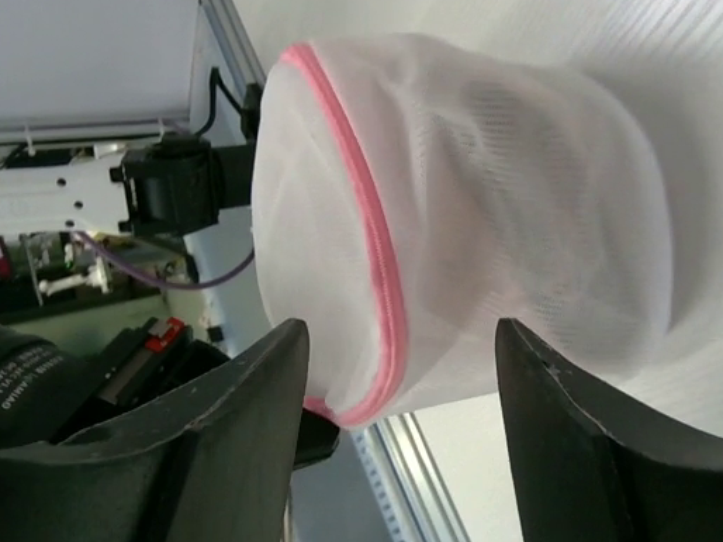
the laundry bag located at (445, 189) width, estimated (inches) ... 7
